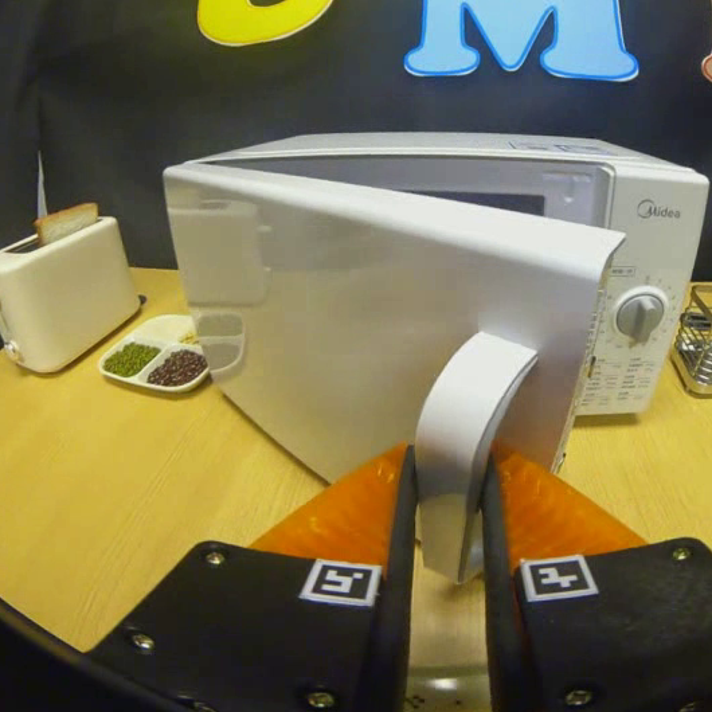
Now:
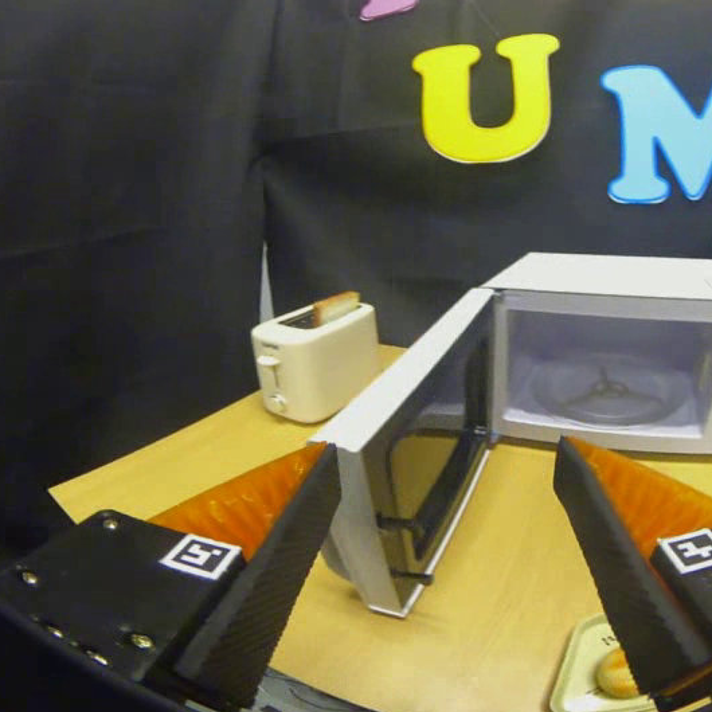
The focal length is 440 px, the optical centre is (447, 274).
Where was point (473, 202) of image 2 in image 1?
[242, 93]
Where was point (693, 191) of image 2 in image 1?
[510, 61]
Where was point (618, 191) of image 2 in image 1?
[416, 63]
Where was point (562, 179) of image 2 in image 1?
[351, 58]
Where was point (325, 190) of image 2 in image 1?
[96, 102]
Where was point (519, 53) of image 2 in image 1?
out of view
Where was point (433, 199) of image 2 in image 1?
[199, 95]
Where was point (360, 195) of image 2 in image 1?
[127, 102]
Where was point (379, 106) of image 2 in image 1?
[156, 3]
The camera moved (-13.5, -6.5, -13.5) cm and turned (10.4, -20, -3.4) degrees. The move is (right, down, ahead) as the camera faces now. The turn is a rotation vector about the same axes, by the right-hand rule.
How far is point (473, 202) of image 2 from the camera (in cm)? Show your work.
Same point in image 1: (242, 93)
Lens distortion: too large to triangulate
Estimated depth ≈ 88.1 cm
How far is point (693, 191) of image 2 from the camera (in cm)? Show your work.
Same point in image 1: (510, 61)
Lens distortion: too large to triangulate
Estimated depth ≈ 70.5 cm
